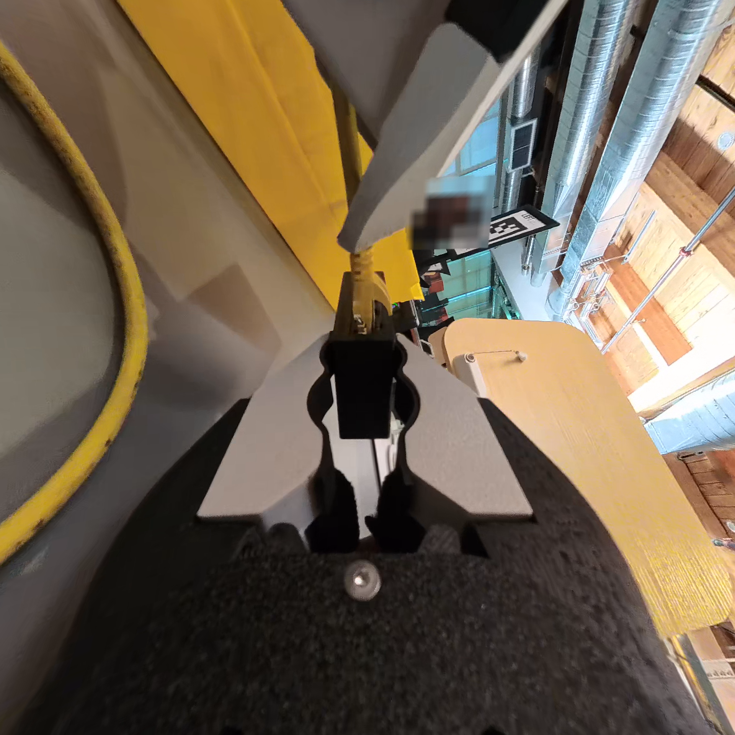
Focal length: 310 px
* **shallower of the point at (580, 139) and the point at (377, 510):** The point at (377, 510).
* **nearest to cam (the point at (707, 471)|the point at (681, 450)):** The point at (681, 450).
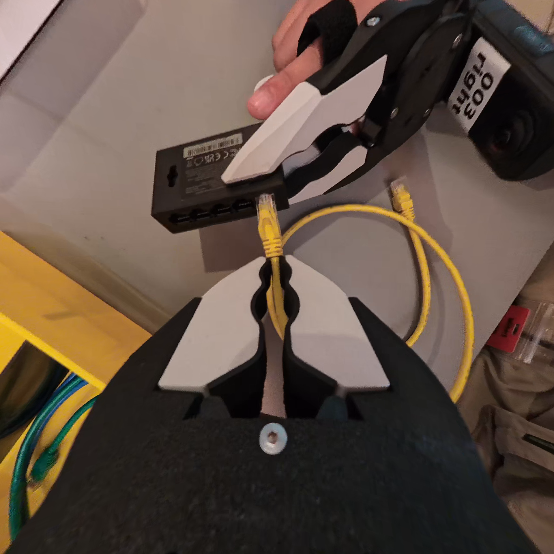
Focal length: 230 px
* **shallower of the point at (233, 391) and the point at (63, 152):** The point at (233, 391).
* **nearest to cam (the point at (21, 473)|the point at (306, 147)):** The point at (306, 147).
